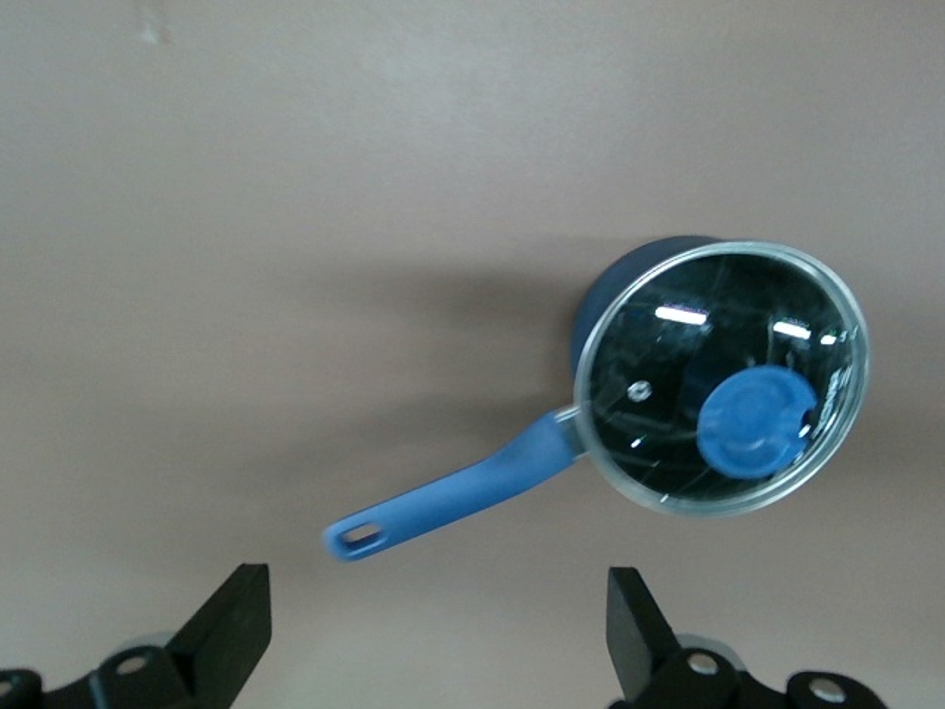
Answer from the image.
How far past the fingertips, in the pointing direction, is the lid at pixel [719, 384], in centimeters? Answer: Something like 16.2 centimeters.
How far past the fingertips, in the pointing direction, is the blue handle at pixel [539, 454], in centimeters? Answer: Something like 18.5 centimeters.
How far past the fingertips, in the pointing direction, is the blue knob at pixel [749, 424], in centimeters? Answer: Something like 13.4 centimeters.
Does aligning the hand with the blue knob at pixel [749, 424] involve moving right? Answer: Yep.
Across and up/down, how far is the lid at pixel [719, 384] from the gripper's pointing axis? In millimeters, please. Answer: It's 147 millimeters to the right and 35 millimeters up.
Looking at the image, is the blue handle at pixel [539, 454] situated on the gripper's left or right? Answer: Going by the photo, right.
